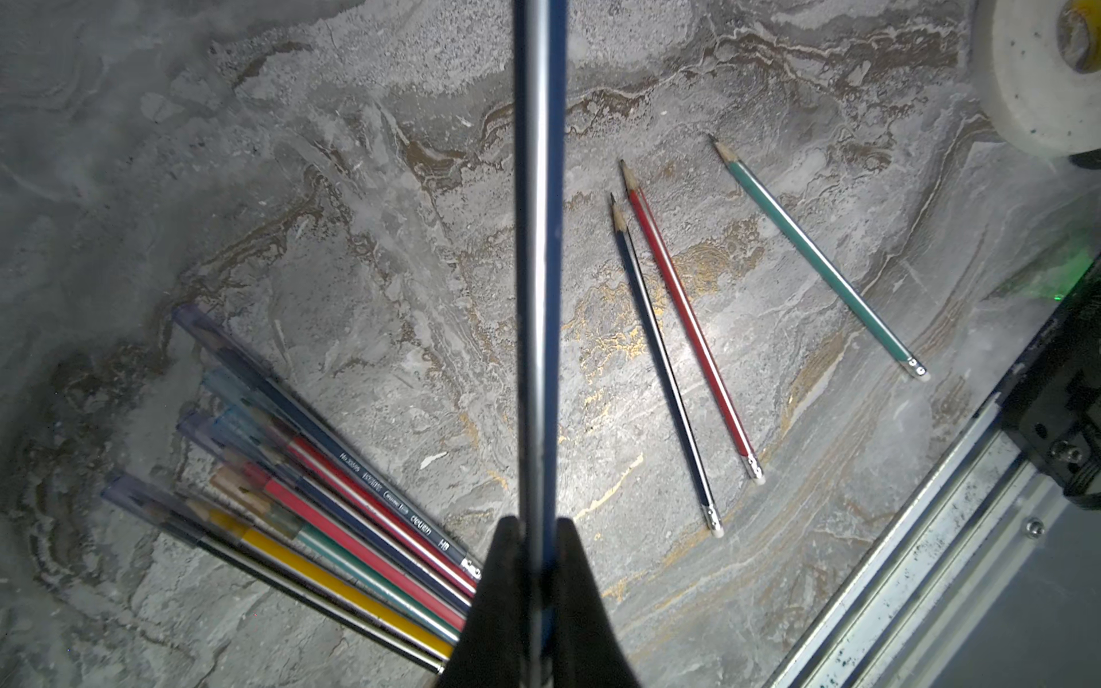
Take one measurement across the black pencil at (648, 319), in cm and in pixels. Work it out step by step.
Actual size ≈ 18.4 cm
Edges: (611, 201), (717, 537)
Size in the image = √((717 - 611)² + (537 - 201)²) = 352 px
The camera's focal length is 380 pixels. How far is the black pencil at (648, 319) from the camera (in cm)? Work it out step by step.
Distance = focal length · actual size / size in the image = 380 · 18.4 / 352 = 19.9 cm
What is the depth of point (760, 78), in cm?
20.4
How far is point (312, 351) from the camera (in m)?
0.19
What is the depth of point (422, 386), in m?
0.20
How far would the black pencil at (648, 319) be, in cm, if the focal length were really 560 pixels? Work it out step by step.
Distance = focal length · actual size / size in the image = 560 · 18.4 / 352 = 29.3 cm
